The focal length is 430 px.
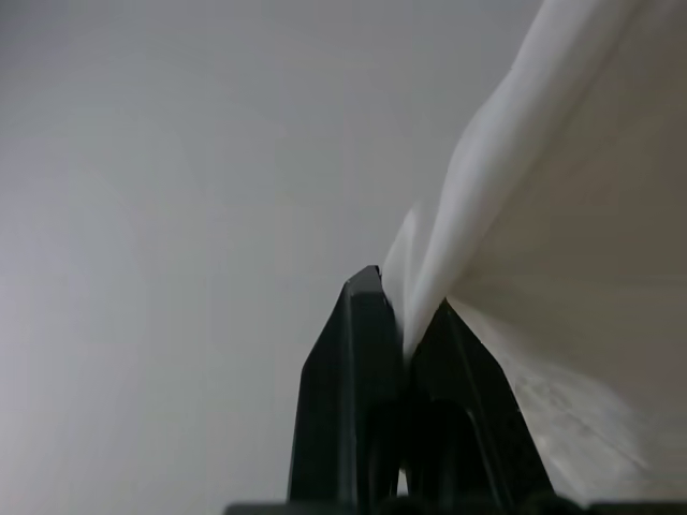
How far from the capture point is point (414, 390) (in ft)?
0.21

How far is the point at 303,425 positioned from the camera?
6.7 cm

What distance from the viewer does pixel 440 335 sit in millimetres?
66

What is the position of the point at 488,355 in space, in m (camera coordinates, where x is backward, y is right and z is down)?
(-0.065, 0.023, 0.015)

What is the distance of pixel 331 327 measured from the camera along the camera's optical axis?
0.08m

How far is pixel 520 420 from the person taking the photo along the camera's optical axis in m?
0.06

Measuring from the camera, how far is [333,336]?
0.07 m

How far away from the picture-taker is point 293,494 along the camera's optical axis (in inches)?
2.47

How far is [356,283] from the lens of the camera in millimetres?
83

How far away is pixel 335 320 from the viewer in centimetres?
8.4
